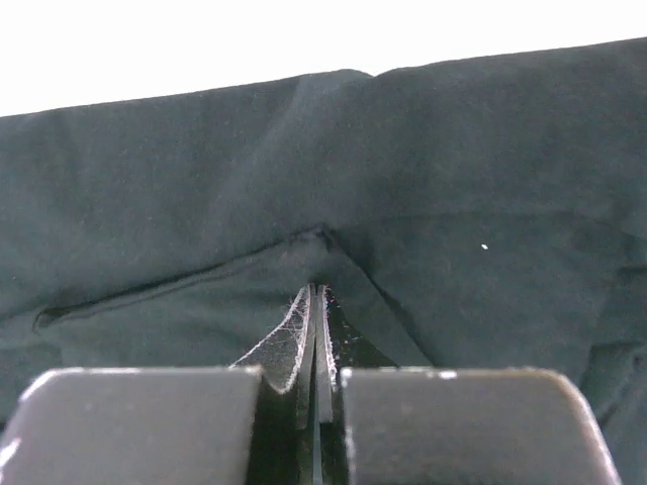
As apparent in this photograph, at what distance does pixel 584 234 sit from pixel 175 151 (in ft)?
0.499

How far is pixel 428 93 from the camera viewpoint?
4.84 inches

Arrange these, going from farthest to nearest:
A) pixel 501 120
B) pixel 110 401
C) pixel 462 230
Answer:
pixel 462 230, pixel 501 120, pixel 110 401

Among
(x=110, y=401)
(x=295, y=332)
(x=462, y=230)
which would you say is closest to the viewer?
(x=110, y=401)

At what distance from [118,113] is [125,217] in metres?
0.040

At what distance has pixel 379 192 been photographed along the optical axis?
0.434 ft

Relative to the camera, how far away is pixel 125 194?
0.150m

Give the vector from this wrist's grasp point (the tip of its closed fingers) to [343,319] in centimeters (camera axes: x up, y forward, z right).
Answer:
(-0.1, -3.8, 0.8)

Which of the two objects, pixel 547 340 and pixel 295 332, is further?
pixel 547 340

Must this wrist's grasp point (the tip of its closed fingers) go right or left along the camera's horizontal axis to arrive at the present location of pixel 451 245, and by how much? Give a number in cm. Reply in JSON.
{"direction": "right", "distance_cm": 5.0}

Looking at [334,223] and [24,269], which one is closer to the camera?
[334,223]

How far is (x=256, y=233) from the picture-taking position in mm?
140

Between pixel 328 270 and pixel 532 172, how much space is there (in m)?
0.075

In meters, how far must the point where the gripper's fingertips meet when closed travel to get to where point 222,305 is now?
0.036

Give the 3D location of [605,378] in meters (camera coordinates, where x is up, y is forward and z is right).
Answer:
(-0.052, 0.150, 0.109)

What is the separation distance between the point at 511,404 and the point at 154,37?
0.172m

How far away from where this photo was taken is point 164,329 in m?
0.157

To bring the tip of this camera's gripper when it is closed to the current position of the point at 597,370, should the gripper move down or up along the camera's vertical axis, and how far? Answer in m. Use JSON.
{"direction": "down", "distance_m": 0.028}

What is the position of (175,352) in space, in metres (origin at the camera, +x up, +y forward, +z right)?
(-0.045, 0.161, -0.060)

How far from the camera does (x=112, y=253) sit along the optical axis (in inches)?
5.96

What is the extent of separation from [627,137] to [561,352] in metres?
0.080

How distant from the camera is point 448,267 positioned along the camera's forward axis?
0.148 m

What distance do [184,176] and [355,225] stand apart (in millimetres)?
66

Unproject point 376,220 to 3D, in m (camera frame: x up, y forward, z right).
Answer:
(0.008, 0.138, 0.019)

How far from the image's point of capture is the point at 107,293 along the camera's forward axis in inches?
6.18

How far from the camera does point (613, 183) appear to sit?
12.6 centimetres

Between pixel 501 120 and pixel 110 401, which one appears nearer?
pixel 110 401
